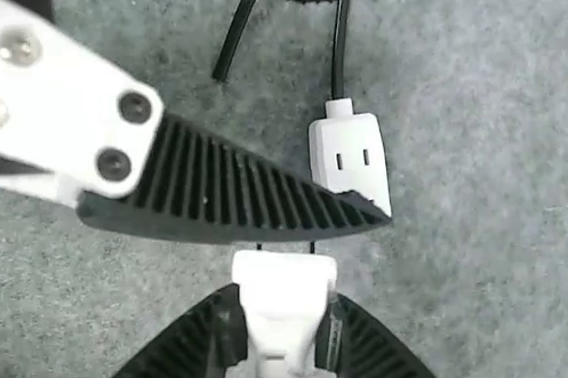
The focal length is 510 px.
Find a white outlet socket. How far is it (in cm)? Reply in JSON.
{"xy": [349, 162], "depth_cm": 22.0}
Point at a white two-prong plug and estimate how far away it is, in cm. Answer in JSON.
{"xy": [279, 350], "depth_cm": 12.4}
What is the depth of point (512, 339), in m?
0.28
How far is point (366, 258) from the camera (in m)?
0.25
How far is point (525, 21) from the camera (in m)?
0.24
